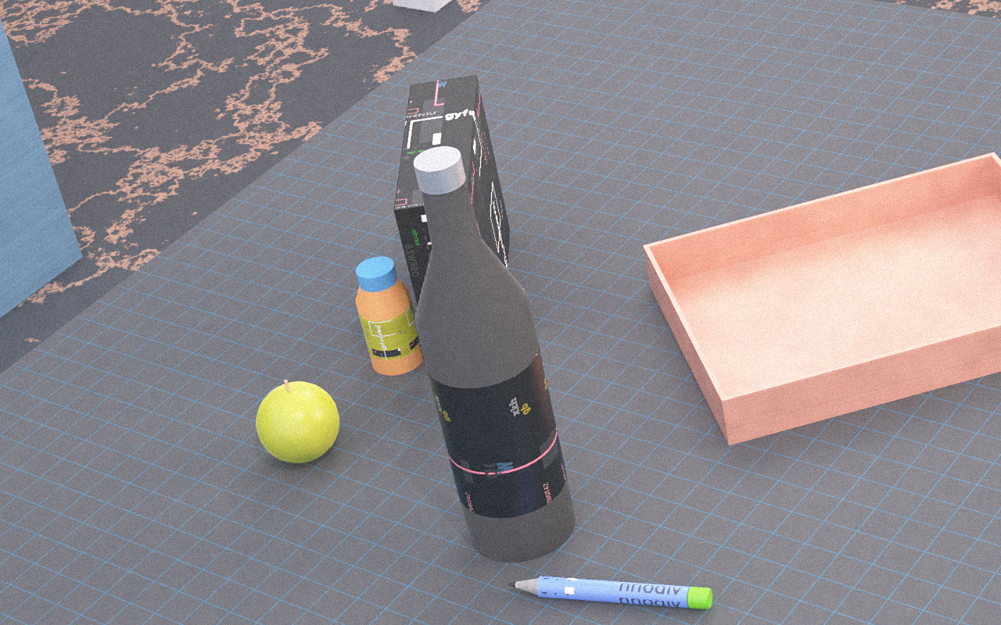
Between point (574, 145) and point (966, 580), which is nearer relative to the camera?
point (966, 580)

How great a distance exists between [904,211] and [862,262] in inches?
2.68

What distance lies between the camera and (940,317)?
1.63m

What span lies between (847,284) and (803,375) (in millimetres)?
119

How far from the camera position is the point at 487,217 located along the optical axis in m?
1.72

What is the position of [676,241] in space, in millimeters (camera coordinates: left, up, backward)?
(-139, 57, -1722)

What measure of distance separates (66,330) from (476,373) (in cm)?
57.3

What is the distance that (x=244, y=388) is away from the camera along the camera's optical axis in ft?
5.68

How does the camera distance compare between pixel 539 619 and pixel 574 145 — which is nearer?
pixel 539 619

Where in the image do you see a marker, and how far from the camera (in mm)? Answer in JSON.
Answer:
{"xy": [618, 592], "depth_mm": 1432}

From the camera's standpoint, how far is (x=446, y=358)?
1.40 m

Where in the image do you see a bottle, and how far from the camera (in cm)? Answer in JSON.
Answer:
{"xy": [488, 380], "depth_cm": 140.9}

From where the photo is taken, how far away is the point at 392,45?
404.1 centimetres

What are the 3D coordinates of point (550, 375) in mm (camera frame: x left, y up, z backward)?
(-38, -48, -1670)

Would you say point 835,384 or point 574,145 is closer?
point 835,384

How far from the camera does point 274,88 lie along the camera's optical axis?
13.069ft

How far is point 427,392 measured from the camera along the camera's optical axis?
168.1 cm

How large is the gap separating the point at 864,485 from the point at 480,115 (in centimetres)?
46.9

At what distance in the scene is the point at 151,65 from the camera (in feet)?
13.66
